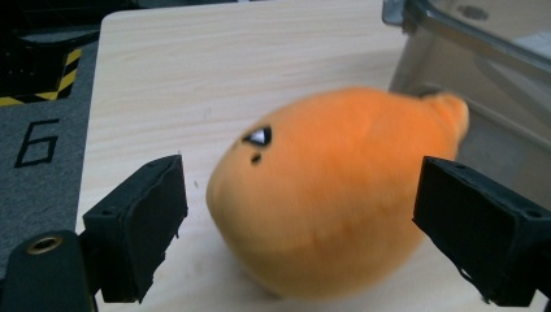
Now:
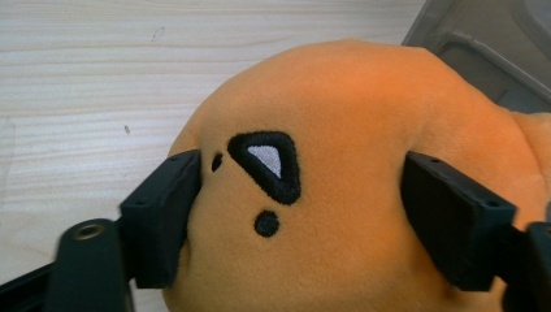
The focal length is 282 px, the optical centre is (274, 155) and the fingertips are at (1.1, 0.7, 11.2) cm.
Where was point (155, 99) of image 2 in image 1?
[212, 161]
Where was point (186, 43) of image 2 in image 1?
[227, 118]
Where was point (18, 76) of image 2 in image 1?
[120, 155]
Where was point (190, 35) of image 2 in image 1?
[229, 112]
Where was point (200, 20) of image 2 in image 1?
[235, 99]
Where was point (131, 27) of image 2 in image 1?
[188, 111]
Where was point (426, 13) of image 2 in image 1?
[400, 70]
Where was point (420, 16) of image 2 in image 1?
[396, 72]
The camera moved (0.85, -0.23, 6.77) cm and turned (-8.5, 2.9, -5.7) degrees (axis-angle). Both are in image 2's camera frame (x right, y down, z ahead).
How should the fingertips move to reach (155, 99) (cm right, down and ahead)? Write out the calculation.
Match in image 1: (212, 161)
Lens distortion: small
Corrected for the turn = (212, 161) rotated by (8.5, -2.9, 5.7) degrees = (198, 112)
Parallax in x = 198 - 155 = 43 px
Pixels from centre = 198 - 274 = -76 px
Depth = (focal length · move right - pixels from centre · move ahead) / parallax = (282 · 0.85 - (-76) · 6.77) / 43 = (239.7 - (-514.52)) / 43 = 754.22 / 43 = 17.5 cm
Right of the camera = (x - centre x) · depth / focal length = (155 - 274) · 17.5 / 282 = -7.4 cm
Down from the camera = (y - centre y) · depth / focal length = (99 - 155) · 17.5 / 282 = -3.5 cm
Offset = (right, down, depth) - fingertips = (-7.4, -3.5, 17.5) - (1.1, 0.7, 11.2) = (-8.5, -4.2, 6.3) cm
Would the fingertips close on that exact spot? no
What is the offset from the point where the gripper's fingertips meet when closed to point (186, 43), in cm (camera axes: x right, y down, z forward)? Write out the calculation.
Match in image 1: (227, 118)
Lens distortion: small
Corrected for the turn = (227, 118) rotated by (8.5, -2.9, 5.7) degrees = (217, 68)
Parallax in x = 217 - 186 = 31 px
Pixels from centre = 217 - 274 = -57 px
Depth = (focal length · move right - pixels from centre · move ahead) / parallax = (282 · 0.85 - (-57) · 6.77) / 31 = (239.7 - (-385.89)) / 31 = 625.59 / 31 = 20.2 cm
Right of the camera = (x - centre x) · depth / focal length = (186 - 274) · 20.2 / 282 = -6.3 cm
Down from the camera = (y - centre y) · depth / focal length = (43 - 155) · 20.2 / 282 = -8.0 cm
Offset = (right, down, depth) - fingertips = (-6.3, -8.0, 20.2) - (1.1, 0.7, 11.2) = (-7.4, -8.7, 9.0) cm
Would the fingertips close on that exact spot? no
